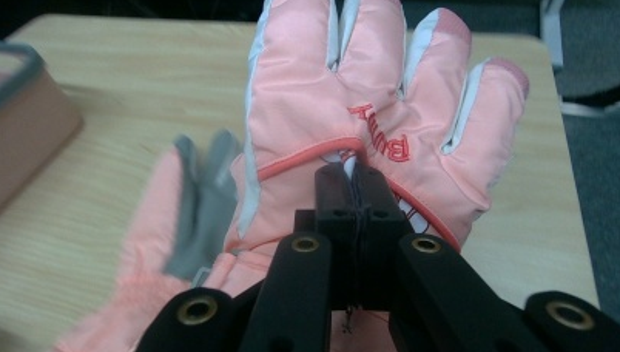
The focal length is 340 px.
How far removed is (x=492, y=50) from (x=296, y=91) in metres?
0.366

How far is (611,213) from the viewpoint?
34.46 inches

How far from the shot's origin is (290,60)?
12.8cm

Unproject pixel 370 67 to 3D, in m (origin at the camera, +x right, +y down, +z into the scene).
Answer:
(0.024, -0.042, 0.129)

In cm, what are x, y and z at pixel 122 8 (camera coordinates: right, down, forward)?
(-74.7, -66.8, 133.6)

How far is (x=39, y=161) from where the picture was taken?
1.156 feet

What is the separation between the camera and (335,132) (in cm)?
11.4

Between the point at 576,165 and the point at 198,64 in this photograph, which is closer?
the point at 198,64

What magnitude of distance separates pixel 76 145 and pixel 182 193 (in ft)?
0.683

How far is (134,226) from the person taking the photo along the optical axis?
0.816 ft

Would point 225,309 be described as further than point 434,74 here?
No

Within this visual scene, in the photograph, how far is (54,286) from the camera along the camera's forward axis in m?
0.274

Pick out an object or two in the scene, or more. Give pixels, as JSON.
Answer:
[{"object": "pink glove", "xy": [372, 108]}]

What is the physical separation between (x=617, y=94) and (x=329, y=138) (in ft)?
4.328

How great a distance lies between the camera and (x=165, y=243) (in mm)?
239

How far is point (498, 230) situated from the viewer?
25.6 centimetres

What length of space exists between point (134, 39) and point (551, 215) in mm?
570

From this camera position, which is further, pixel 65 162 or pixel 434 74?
pixel 65 162
